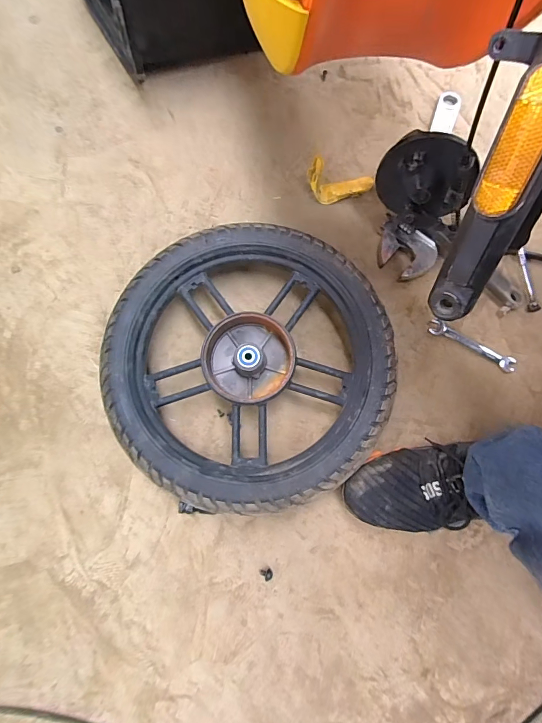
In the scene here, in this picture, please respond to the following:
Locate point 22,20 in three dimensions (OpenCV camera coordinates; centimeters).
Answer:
(-47.3, -65.1, 68.3)

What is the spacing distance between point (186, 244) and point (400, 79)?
0.504m

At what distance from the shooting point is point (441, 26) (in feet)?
1.258

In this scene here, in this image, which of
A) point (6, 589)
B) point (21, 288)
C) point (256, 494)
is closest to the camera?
point (256, 494)

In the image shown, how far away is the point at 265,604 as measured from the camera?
45.9 centimetres

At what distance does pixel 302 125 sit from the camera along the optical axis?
24.23 inches

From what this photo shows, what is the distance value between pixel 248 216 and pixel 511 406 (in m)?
0.486

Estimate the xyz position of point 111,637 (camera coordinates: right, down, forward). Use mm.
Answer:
(-202, 350, 454)

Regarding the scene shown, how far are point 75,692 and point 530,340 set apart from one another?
766 millimetres

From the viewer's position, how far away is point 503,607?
0.457m

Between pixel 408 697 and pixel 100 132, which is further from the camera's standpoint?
pixel 100 132

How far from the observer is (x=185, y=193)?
590mm

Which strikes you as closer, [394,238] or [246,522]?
[246,522]

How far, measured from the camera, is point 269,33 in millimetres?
355

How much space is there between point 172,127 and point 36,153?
23.7 centimetres

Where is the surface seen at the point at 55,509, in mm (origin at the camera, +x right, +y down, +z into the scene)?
(-295, 202, 490)

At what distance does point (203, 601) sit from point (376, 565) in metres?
0.227

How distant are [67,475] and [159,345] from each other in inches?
8.71

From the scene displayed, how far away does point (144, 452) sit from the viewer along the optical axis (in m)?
0.435

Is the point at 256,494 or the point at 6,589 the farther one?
the point at 6,589

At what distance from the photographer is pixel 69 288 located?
560mm

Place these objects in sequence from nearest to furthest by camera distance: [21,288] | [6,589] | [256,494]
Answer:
[256,494], [6,589], [21,288]

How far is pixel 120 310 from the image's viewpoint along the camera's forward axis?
46.7 centimetres
